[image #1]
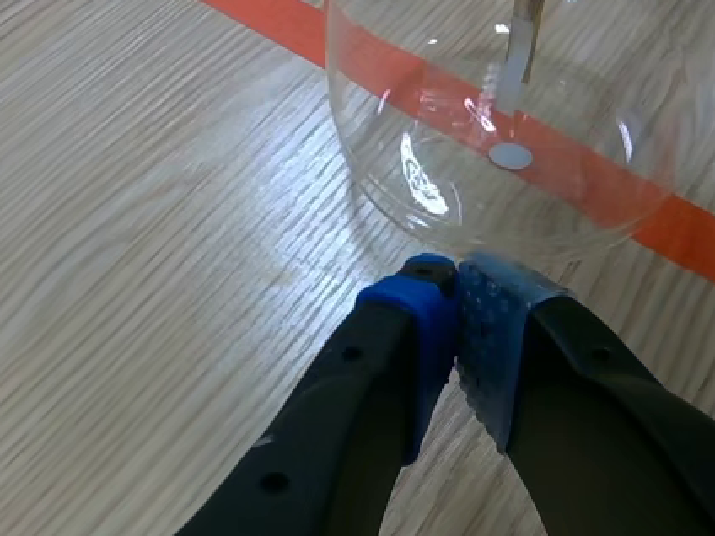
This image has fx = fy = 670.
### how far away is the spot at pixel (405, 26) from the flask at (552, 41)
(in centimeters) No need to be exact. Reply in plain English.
The spot at pixel (405, 26) lies at a distance from the flask at (552, 41) of about 5 centimeters.

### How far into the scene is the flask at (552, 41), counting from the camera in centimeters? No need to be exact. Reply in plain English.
Relative to the camera, the flask at (552, 41) sits at a depth of 20 centimeters.

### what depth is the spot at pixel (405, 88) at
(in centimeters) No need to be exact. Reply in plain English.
From where the picture was taken, the spot at pixel (405, 88) is about 20 centimeters away.

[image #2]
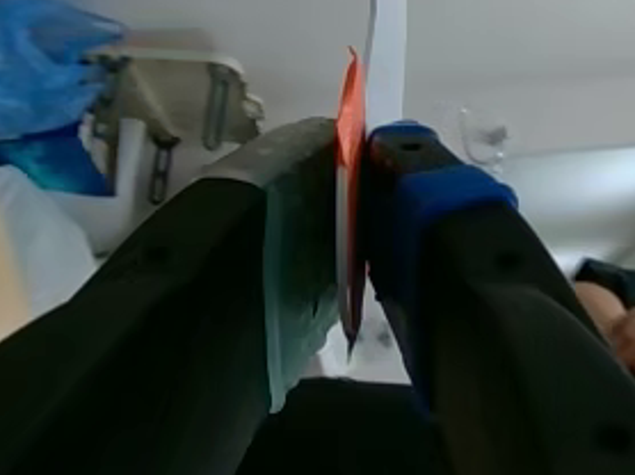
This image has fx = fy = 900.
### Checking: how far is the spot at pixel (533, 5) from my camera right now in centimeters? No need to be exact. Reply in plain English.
The camera is separated from the spot at pixel (533, 5) by 206 centimeters.

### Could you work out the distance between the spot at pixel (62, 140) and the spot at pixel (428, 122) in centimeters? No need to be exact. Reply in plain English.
The distance from the spot at pixel (62, 140) to the spot at pixel (428, 122) is 104 centimeters.

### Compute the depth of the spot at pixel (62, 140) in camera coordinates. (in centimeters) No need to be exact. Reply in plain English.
From the viewpoint of this photo, the spot at pixel (62, 140) is 211 centimeters away.

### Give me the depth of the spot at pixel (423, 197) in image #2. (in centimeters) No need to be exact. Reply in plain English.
Along the camera's viewing axis, the spot at pixel (423, 197) in image #2 is 10 centimeters out.

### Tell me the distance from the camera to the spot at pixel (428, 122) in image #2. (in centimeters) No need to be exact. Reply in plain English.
The estimated depth of the spot at pixel (428, 122) in image #2 from the camera is 262 centimeters.

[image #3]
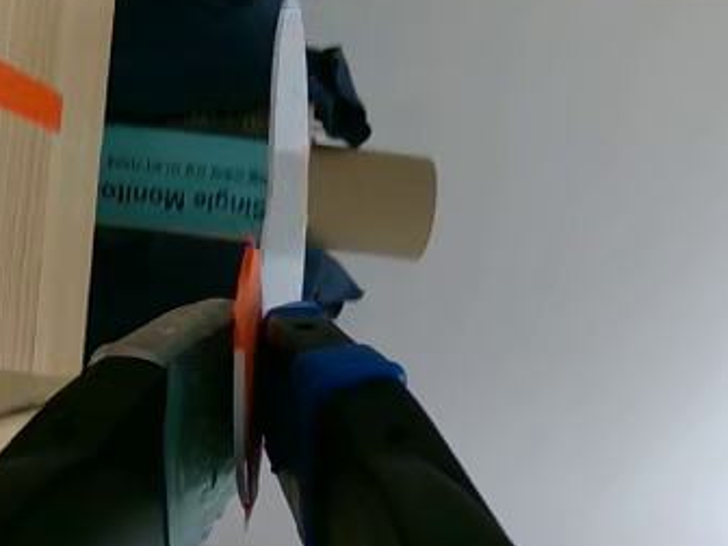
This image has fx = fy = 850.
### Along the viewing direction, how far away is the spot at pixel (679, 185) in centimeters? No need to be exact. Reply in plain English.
Relative to the camera, the spot at pixel (679, 185) sits at a depth of 115 centimeters.

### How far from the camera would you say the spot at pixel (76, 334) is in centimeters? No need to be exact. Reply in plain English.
From the viewpoint of this photo, the spot at pixel (76, 334) is 48 centimeters away.

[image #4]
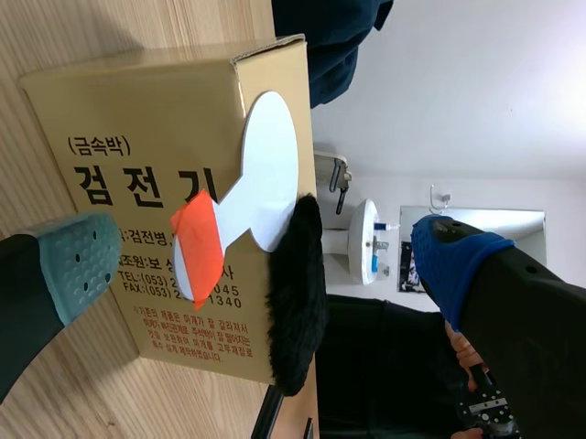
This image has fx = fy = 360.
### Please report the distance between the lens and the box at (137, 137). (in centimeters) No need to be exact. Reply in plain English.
The depth of the box at (137, 137) is 14 centimeters.

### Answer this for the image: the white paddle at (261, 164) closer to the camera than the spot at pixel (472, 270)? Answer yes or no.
no

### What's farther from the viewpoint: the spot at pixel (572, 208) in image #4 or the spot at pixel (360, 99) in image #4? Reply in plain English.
Of the two, the spot at pixel (572, 208) in image #4 and the spot at pixel (360, 99) in image #4, the farther is the spot at pixel (572, 208) in image #4.

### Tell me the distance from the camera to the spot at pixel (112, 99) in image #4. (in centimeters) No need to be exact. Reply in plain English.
The spot at pixel (112, 99) in image #4 appears at a camera distance of 14 centimeters.

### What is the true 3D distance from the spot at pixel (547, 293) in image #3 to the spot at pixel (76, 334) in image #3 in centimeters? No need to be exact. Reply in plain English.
The spot at pixel (547, 293) in image #3 and the spot at pixel (76, 334) in image #3 sit about 94 centimeters from each other.

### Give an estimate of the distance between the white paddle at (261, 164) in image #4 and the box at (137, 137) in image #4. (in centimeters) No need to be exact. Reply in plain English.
The actual distance between the white paddle at (261, 164) in image #4 and the box at (137, 137) in image #4 is close to 5 centimeters.

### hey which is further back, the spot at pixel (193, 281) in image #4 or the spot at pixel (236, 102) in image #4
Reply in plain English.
As for the spot at pixel (193, 281) in image #4 and the spot at pixel (236, 102) in image #4, the farther away is the spot at pixel (236, 102) in image #4.

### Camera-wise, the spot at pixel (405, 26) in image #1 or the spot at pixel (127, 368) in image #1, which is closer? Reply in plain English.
Checking the spot at pixel (405, 26) in image #1 against the spot at pixel (127, 368) in image #1, the one with less depth is the spot at pixel (127, 368) in image #1.

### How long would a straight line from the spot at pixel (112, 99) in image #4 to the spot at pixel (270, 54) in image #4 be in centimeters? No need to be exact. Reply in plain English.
Measured in 3D, the distance from the spot at pixel (112, 99) in image #4 to the spot at pixel (270, 54) in image #4 is 7 centimeters.

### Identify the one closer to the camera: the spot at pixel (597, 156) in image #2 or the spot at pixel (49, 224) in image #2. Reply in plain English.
Checking the spot at pixel (597, 156) in image #2 against the spot at pixel (49, 224) in image #2, the one with less depth is the spot at pixel (49, 224) in image #2.

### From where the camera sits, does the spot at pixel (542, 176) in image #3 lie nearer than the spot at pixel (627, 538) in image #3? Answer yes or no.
yes

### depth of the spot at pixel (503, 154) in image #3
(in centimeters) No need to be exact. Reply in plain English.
The distance between the lens and the spot at pixel (503, 154) in image #3 is 115 centimeters.

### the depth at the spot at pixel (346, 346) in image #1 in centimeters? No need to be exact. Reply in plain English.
The camera sees the spot at pixel (346, 346) in image #1 at a depth of 11 centimeters.

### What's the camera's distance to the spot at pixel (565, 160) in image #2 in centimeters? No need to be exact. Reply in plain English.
The depth of the spot at pixel (565, 160) in image #2 is 257 centimeters.

